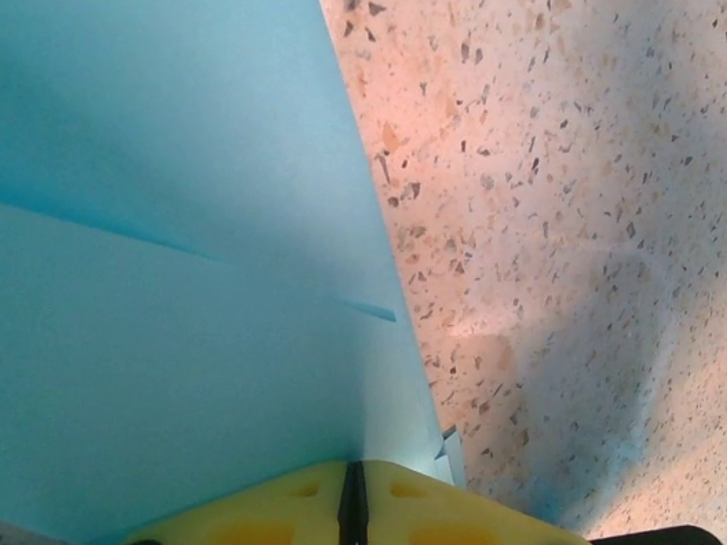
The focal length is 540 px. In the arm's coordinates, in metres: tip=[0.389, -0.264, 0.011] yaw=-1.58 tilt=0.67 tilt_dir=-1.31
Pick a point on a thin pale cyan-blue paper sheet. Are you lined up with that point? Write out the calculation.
Thin pale cyan-blue paper sheet: pixel (157, 322)
Spot straight below the gripper: (350, 483)
Error right in the image ~ -0.030 m
Error up in the image ~ 0.038 m
Image right, in the arm's axes = (cos(yaw), sin(yaw)) = (cos(-1.58), sin(-1.58)) = (-0.009, -1.000)
Image up, in the arm's axes = (-sin(yaw), cos(yaw)) = (1.000, -0.009)
Move = error right * image right + error up * image up = -0.030 * (-0.009, -1.000) + 0.038 * (1.000, -0.009) = (0.038, 0.030) m
New position = tip + move = (0.389, -0.264) + (0.038, 0.030) = (0.427, -0.234) m
Length of the move = sqrt(0.038**2 + 0.030**2) = 0.048 m
Lined up (within 0.02 m)? 0.048 >= 0.02, so no
